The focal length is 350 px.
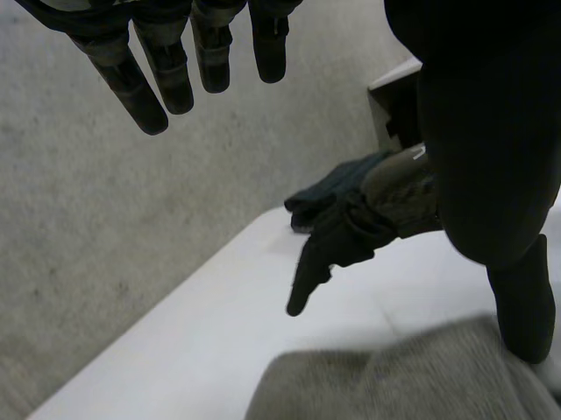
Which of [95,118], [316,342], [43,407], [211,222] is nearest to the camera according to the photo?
[316,342]

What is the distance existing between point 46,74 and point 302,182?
2.390 feet

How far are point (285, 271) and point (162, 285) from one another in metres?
0.29

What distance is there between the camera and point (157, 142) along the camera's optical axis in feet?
2.45

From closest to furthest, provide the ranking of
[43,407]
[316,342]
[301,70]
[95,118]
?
1. [316,342]
2. [43,407]
3. [95,118]
4. [301,70]

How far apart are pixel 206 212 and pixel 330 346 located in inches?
21.02

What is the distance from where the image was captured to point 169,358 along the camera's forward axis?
0.50m

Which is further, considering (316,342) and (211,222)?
(211,222)

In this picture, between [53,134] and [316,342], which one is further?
[53,134]

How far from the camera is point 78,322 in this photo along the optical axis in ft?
1.96

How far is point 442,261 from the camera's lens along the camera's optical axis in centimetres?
41.6

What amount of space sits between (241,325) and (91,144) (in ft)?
1.47

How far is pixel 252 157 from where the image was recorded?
3.156ft

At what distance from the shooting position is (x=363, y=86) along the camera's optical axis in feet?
4.99

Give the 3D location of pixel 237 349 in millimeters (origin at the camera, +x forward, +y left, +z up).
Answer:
(442, 56, -177)

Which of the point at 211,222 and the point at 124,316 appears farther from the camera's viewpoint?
the point at 211,222

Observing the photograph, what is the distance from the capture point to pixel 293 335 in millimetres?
416

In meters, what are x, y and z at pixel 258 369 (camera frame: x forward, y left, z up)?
(0.389, 0.026, -0.178)

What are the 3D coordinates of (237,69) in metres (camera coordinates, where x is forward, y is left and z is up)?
(0.949, 0.122, 0.398)

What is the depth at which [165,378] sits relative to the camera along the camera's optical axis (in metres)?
0.46

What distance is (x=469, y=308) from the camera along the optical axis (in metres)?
0.33

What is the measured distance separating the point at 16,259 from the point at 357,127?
1.24 metres

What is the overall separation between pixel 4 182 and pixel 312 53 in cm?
103.2
